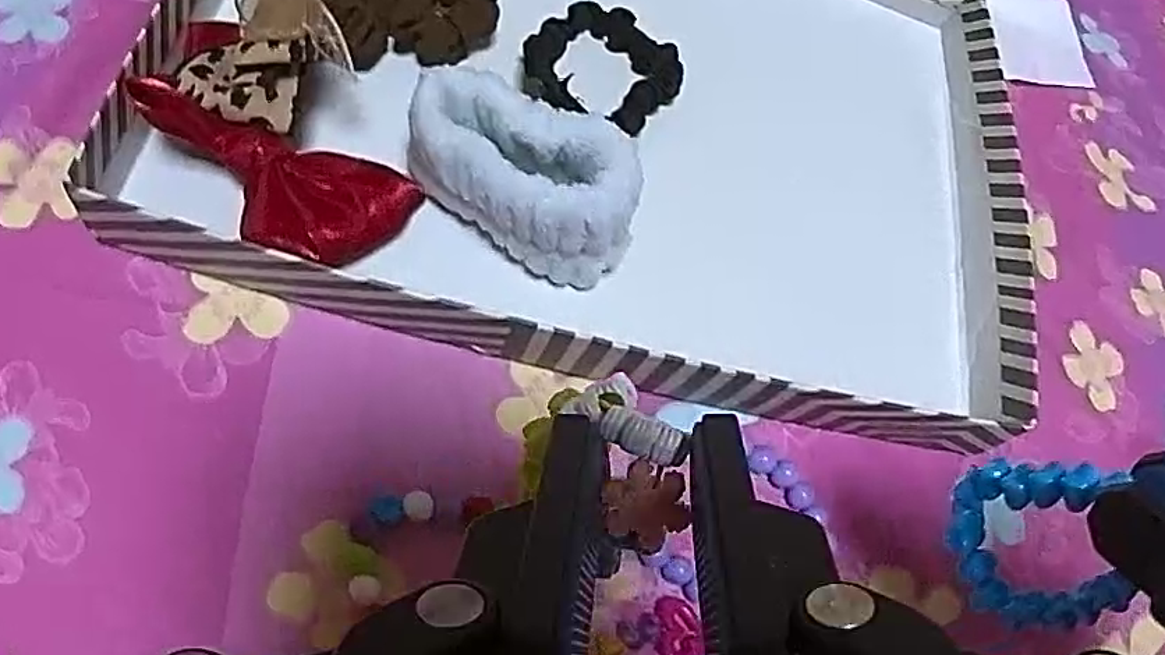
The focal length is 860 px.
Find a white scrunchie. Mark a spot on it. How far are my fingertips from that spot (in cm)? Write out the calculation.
Where the fingertips would meet: pixel (649, 444), depth ≈ 13.1 cm
White scrunchie: pixel (545, 181), depth ≈ 25.2 cm
Ahead = object depth - fingertip depth = 25.2 - 13.1 = 12.1 cm
Right of the fingertips ≈ -3.1 cm
Down from the fingertips ≈ -4.6 cm
Total distance = sqrt(ahead^2 + right^2 + down^2) = sqrt(12.1^2 + (-3.1)^2 + (-4.6)^2) = 13.3 cm
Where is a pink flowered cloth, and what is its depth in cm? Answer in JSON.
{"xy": [3, 389], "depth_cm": 21.3}
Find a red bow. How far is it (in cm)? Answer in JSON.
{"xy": [319, 206], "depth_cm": 25.6}
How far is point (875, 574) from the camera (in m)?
0.269
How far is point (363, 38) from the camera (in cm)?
29.2
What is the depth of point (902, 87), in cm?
38.8
